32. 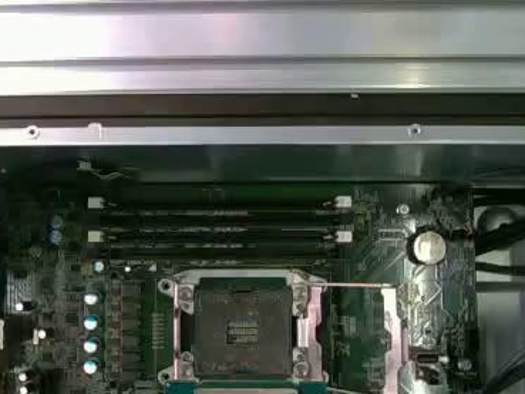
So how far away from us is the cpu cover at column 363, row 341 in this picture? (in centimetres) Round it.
35 centimeters
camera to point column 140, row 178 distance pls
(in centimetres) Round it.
35 centimeters
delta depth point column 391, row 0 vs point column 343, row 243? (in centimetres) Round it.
6 centimeters
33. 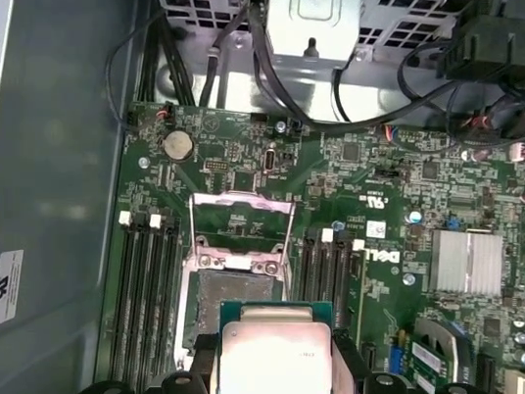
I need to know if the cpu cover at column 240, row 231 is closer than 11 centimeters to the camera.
nope
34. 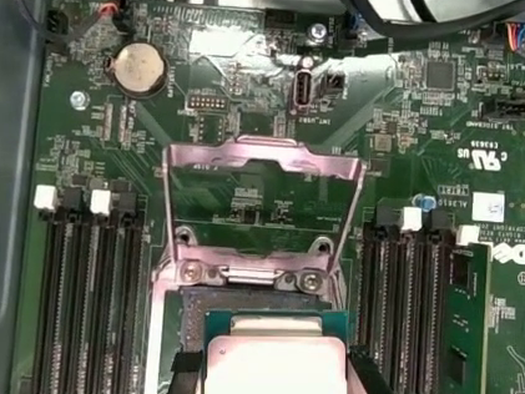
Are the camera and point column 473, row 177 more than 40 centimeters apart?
nope
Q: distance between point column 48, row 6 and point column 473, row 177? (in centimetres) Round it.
19 centimeters
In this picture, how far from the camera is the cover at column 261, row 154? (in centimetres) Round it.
15 centimeters
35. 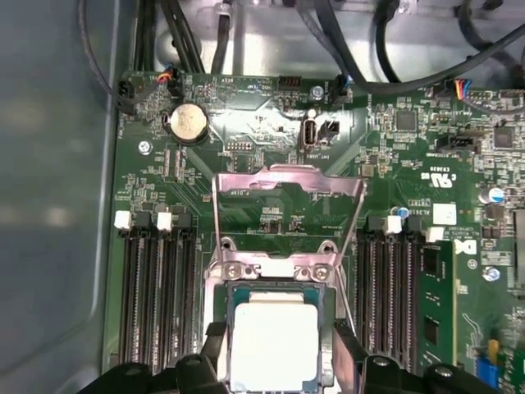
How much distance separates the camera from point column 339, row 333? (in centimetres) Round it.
14 centimeters
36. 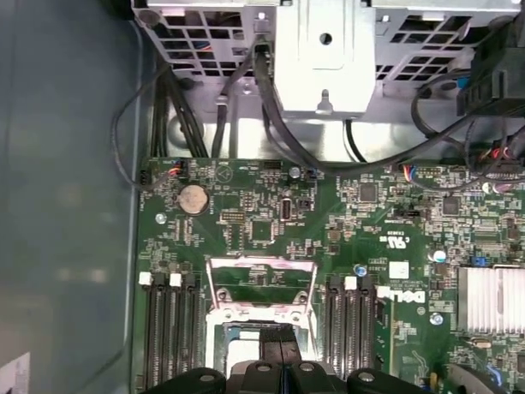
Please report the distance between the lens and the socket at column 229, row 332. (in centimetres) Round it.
23 centimeters
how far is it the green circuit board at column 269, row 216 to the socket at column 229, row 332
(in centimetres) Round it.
8 centimeters
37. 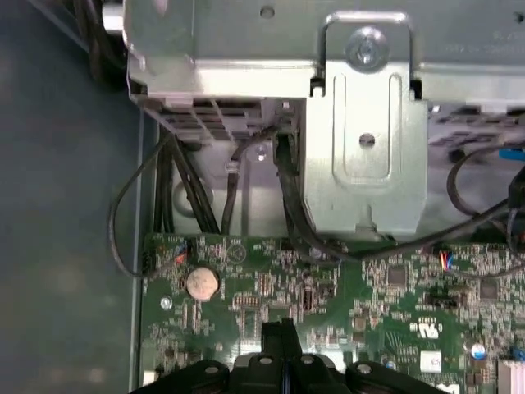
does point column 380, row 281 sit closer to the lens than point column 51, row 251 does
nope
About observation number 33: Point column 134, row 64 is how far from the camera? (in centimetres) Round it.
29 centimeters
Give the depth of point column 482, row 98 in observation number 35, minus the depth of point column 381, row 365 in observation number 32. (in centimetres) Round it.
-16 centimeters
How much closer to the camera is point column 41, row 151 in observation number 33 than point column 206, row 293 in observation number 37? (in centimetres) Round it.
3 centimeters
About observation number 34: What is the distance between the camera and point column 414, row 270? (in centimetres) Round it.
20 centimeters
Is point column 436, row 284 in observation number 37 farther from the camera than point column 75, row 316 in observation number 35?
yep
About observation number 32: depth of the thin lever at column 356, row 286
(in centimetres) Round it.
35 centimeters
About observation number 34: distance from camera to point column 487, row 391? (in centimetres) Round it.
20 centimeters
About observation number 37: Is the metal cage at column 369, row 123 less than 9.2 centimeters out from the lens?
nope
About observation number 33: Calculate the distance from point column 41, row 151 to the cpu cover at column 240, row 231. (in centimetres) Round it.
14 centimeters
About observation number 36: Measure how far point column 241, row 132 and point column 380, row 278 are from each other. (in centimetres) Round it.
15 centimeters
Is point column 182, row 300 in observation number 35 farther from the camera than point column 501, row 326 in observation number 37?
nope
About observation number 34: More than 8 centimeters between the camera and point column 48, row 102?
yep
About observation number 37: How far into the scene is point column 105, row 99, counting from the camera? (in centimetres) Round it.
16 centimeters
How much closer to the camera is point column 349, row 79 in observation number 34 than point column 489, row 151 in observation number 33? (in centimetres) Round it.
8 centimeters
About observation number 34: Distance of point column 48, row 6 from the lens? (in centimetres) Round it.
19 centimeters
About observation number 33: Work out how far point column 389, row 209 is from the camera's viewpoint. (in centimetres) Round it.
28 centimeters
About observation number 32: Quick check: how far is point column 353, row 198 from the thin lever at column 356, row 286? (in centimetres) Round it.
5 centimeters
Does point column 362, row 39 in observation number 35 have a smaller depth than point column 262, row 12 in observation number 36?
nope
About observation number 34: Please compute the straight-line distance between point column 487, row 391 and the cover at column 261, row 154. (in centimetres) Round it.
14 centimeters
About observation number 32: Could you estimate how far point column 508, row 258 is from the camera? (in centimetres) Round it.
38 centimeters
